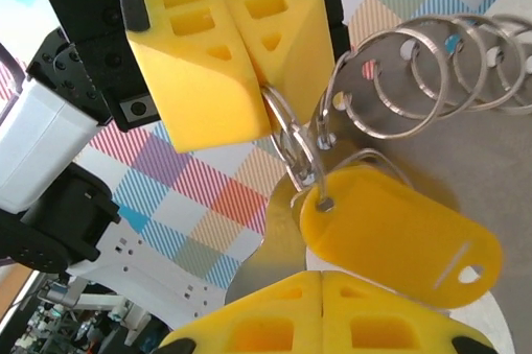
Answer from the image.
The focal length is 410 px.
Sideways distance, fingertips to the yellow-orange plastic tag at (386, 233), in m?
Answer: right 0.015
